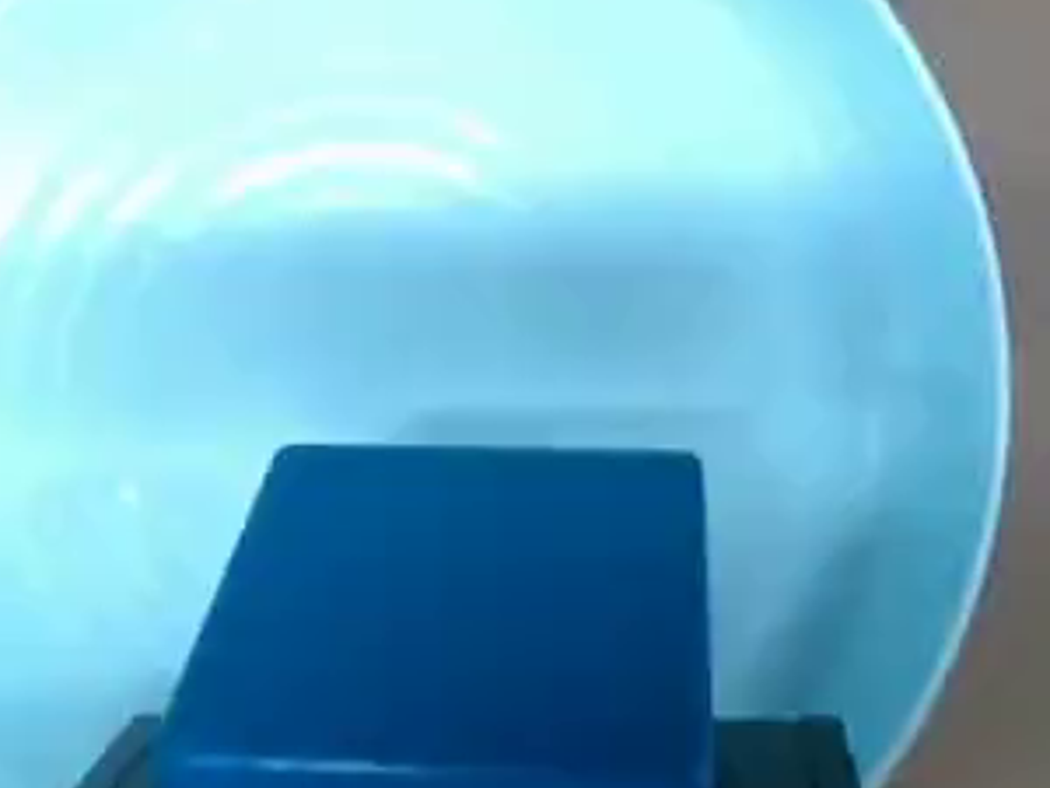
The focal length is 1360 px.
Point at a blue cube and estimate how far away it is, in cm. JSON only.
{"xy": [449, 758], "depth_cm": 11.0}
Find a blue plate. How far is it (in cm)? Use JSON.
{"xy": [313, 162], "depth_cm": 19.9}
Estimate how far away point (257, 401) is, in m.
0.200
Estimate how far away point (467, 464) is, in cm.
14.8
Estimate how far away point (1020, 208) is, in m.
0.216
